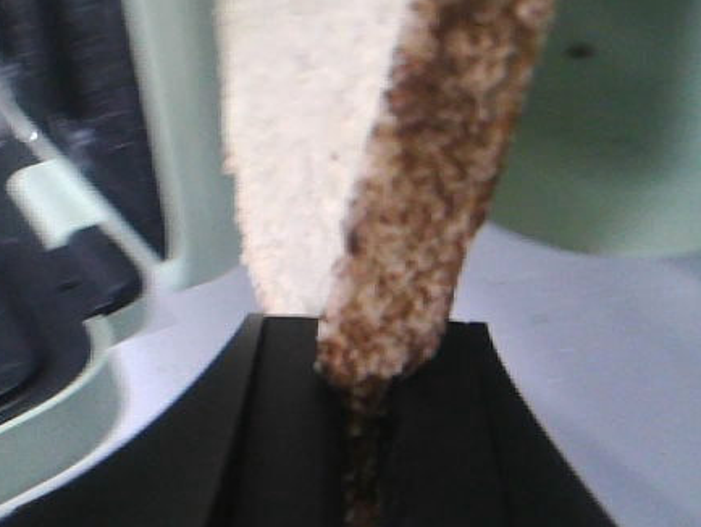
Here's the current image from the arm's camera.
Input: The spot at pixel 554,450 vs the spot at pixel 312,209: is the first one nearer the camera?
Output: Yes.
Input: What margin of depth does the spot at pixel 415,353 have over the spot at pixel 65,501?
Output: by 23 mm
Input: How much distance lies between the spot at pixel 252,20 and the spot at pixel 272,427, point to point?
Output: Estimated: 95 mm.
